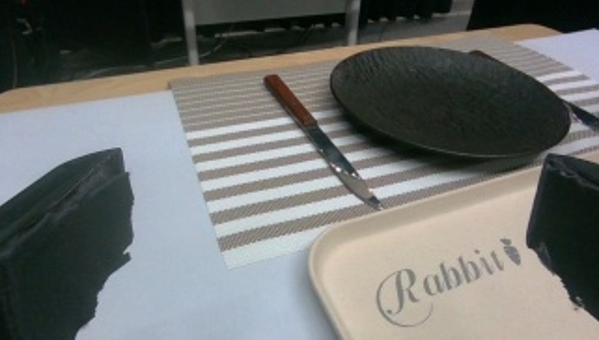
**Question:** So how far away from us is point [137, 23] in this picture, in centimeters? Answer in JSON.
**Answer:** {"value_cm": 152.8}

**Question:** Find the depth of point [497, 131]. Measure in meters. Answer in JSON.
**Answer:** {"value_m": 0.343}

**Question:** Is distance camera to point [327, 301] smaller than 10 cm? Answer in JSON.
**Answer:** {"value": false}

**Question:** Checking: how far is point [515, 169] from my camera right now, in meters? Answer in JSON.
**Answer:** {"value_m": 0.317}

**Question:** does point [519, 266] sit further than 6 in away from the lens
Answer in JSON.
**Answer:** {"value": true}

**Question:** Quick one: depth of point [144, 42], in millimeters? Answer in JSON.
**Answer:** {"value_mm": 1570}

